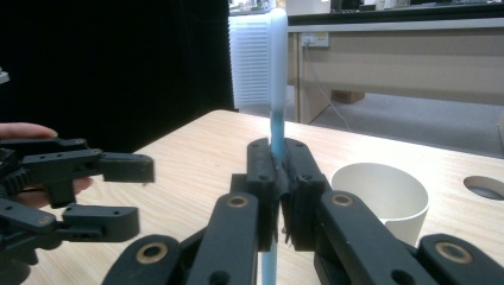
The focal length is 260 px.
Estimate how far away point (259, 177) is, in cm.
7.7
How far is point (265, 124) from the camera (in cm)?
56.6
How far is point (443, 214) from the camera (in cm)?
30.1
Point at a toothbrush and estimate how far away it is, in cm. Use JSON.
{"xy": [258, 30], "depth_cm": 8.1}
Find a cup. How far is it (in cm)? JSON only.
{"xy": [392, 192], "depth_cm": 23.7}
